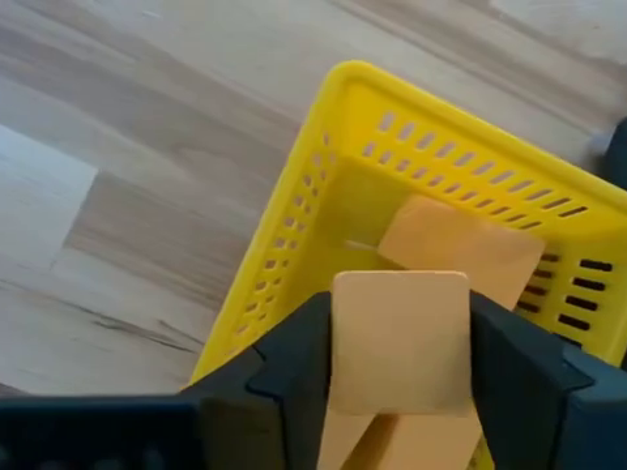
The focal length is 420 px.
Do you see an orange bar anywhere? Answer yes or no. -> Yes
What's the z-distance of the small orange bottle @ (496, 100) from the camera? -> I don't see a small orange bottle.
